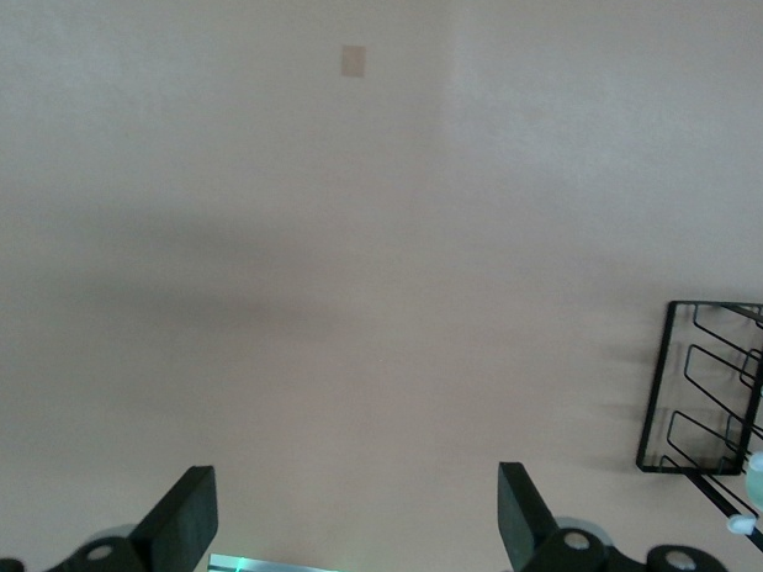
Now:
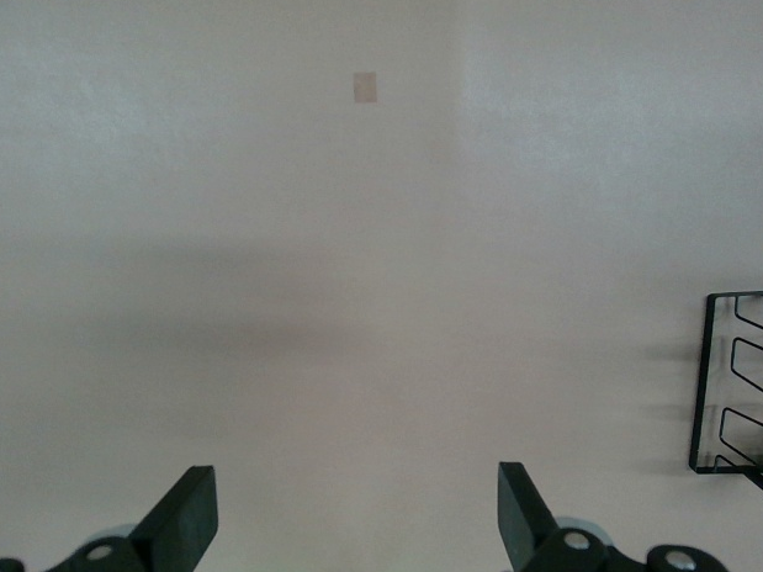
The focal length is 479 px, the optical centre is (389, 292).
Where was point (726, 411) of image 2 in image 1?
[676, 414]
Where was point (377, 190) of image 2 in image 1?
[357, 167]
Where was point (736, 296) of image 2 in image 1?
[696, 304]
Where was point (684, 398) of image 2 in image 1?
[638, 399]
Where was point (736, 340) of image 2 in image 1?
[692, 347]
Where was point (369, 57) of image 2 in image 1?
[359, 30]
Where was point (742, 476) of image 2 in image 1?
[684, 477]
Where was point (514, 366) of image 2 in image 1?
[478, 356]
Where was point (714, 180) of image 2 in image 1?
[686, 189]
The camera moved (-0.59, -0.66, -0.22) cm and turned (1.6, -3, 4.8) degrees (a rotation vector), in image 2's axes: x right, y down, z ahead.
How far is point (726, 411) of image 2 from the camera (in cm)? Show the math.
In image 1: (676, 414)
Lens distortion: small
Without the rotation = (676, 414) rotated by (-1.6, 3, -4.8) degrees = (724, 406)
Shift in y = 406 - 411 = -5 px, too small to triangulate
Depth ≈ 57.1 cm
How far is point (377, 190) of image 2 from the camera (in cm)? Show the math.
In image 1: (357, 167)
Lens distortion: small
Without the rotation = (357, 167) rotated by (-1.6, 3, -4.8) degrees = (373, 184)
Shift in y = 184 - 190 = -6 px, too small to triangulate
Depth ≈ 52.3 cm
